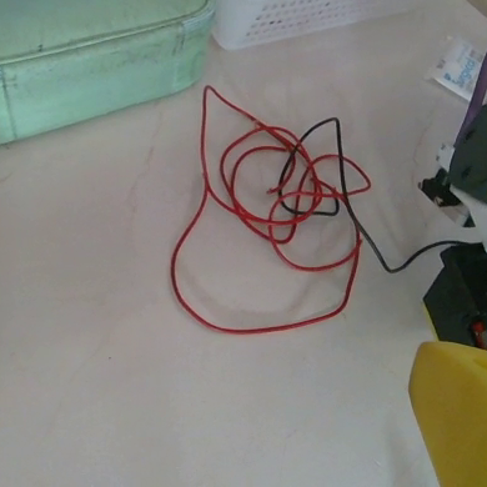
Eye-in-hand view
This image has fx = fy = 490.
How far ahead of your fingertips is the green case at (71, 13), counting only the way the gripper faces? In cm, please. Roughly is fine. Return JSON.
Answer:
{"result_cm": 35}
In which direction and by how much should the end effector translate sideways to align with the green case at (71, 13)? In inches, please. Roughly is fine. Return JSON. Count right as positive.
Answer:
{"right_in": -3}
